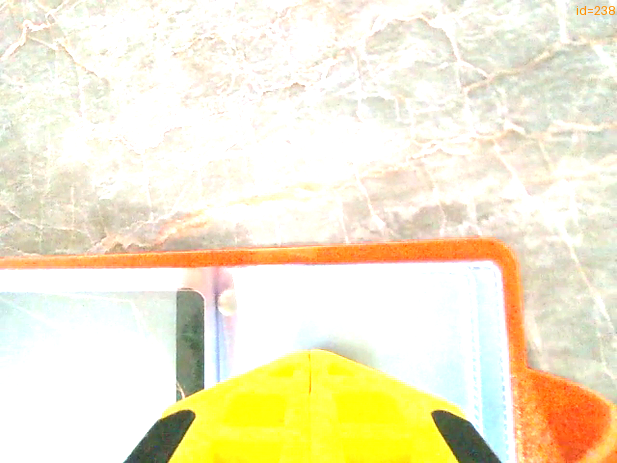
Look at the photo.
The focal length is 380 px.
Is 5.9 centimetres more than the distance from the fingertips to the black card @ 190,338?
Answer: Yes.
